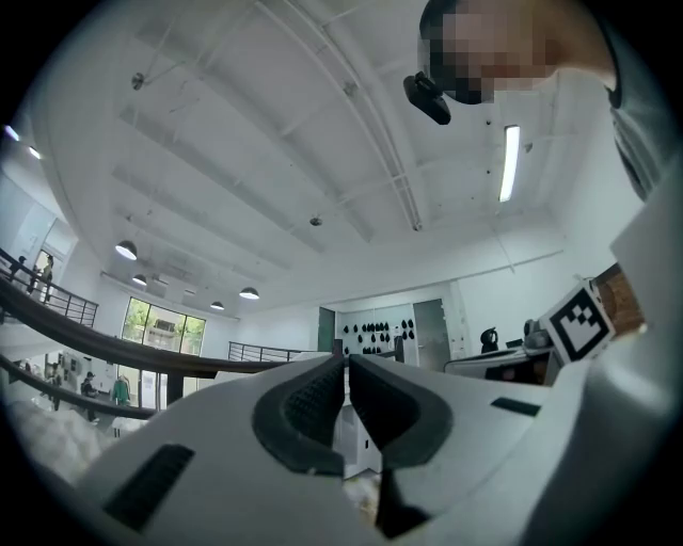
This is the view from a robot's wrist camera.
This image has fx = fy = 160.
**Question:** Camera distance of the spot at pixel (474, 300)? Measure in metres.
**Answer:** 2.45 metres

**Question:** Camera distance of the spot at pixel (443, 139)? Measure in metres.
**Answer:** 1.69 metres

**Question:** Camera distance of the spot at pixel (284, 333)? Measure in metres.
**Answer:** 4.74 metres

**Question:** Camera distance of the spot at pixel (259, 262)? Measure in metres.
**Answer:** 4.63 metres

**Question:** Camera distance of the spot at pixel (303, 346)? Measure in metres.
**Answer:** 4.24 metres

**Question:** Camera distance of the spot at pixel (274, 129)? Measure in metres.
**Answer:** 1.70 metres

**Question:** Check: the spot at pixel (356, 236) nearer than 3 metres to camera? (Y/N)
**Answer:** N

